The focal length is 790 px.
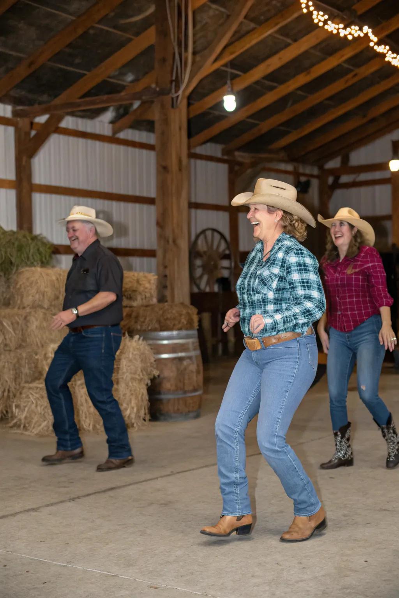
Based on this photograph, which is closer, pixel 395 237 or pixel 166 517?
pixel 166 517

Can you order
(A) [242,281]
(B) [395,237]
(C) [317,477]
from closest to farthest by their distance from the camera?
1. (A) [242,281]
2. (C) [317,477]
3. (B) [395,237]

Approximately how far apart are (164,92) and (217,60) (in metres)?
3.28

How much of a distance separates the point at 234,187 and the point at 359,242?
10.7 meters

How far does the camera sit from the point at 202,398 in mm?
7867

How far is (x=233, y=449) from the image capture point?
3.24 meters

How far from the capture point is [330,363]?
181 inches

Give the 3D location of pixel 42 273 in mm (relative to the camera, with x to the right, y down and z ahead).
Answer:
(-1405, -232, 7086)

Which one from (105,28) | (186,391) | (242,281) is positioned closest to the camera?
(242,281)

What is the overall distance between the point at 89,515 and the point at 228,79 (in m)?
8.85

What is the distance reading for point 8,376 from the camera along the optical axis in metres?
6.83

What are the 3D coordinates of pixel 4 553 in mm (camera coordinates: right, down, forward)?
(-800, 1042, 3244)

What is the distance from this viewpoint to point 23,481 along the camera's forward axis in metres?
4.58

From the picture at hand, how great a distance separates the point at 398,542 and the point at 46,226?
8.54m

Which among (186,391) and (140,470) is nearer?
(140,470)

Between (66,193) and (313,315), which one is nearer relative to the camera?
(313,315)

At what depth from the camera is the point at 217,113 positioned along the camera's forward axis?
13.3m

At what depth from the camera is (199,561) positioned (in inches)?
122

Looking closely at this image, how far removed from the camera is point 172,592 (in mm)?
2770

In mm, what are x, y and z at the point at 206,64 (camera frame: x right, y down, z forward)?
(68, -2349, 7934)

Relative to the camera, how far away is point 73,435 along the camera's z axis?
199 inches

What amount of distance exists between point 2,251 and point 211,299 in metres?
6.56

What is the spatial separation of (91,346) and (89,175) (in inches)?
298
